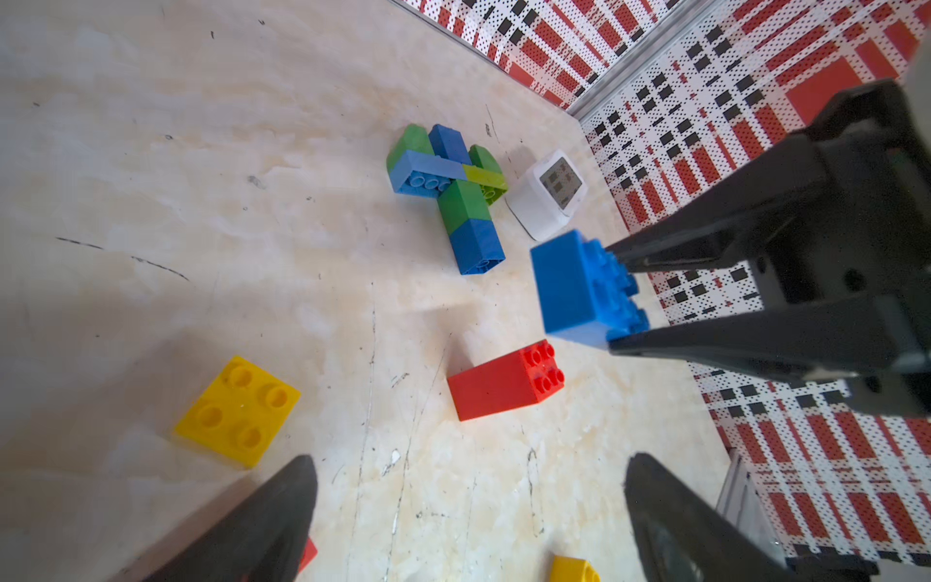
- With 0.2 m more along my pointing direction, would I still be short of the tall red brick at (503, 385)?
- no
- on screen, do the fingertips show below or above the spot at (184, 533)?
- above
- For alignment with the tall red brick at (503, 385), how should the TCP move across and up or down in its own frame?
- 0.021 m right, 0.060 m down
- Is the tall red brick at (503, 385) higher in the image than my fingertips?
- yes
